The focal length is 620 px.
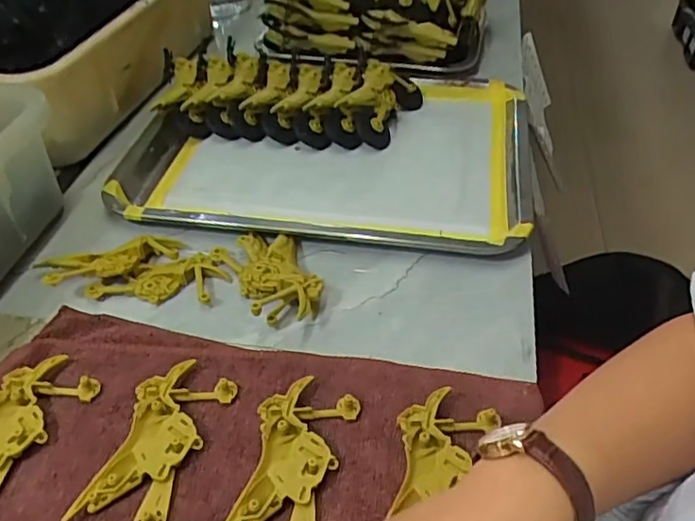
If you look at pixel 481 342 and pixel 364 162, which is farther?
pixel 364 162

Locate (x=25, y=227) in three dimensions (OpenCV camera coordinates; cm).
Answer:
(-24.3, -2.5, 46.6)

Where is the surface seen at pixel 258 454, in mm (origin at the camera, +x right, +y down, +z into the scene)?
(-50, 109, 347)

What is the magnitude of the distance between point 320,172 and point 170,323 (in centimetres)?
19.6

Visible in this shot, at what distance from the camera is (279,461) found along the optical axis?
1.101 feet

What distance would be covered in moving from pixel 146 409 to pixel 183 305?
9.3 centimetres

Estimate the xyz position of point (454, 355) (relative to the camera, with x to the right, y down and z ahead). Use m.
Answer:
(0.070, 0.062, 0.403)

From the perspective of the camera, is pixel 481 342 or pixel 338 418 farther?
pixel 481 342

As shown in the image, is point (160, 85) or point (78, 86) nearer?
point (78, 86)

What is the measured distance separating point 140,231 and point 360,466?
0.266m

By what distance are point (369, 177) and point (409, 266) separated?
0.373 feet

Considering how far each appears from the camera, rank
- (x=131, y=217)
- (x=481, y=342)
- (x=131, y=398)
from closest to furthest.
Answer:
(x=131, y=398), (x=481, y=342), (x=131, y=217)

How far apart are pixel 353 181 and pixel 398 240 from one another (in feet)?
0.325

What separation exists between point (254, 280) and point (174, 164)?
0.631ft

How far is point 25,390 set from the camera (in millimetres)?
371

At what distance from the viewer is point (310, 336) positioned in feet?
1.360

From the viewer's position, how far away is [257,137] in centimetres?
56.4

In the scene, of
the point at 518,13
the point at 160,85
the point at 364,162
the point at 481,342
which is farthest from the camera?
the point at 518,13

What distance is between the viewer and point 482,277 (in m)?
0.455

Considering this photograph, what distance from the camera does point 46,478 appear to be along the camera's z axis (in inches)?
13.32

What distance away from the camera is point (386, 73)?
0.594 metres

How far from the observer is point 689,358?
31.2cm

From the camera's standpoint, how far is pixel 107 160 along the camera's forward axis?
559 millimetres
